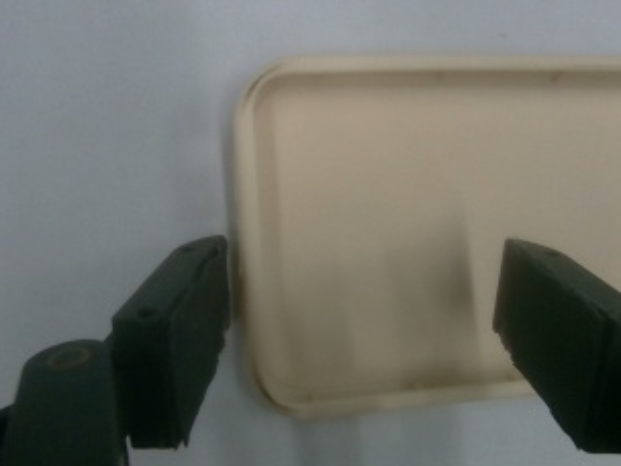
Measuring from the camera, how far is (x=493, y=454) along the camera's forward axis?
0.399 feet

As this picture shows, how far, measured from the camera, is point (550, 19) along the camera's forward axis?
0.12 m

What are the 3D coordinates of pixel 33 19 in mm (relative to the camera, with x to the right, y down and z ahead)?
(-63, -48, 102)

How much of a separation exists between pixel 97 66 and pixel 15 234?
4.4 centimetres

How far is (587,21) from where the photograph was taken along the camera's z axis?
0.12 meters

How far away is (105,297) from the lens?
10.9cm

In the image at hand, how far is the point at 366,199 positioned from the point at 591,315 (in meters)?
0.06

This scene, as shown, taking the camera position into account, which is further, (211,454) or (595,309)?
(211,454)

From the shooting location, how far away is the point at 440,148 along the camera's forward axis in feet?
0.37

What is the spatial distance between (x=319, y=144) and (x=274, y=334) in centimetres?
4.8

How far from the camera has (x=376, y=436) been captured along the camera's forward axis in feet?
0.38

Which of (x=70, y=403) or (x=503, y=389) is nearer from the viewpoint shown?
(x=70, y=403)

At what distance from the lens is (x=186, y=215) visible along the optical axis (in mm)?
109

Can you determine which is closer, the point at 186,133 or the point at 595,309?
the point at 595,309

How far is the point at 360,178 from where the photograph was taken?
112mm

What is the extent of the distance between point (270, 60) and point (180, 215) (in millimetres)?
44

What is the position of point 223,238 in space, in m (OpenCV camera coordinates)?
(-0.021, 0.001, 0.106)

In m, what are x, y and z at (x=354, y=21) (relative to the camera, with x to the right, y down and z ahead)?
(0.011, -0.053, 0.111)

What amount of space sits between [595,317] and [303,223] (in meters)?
0.07

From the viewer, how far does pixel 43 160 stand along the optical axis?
0.10 metres

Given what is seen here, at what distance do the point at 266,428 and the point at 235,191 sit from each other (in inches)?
2.40
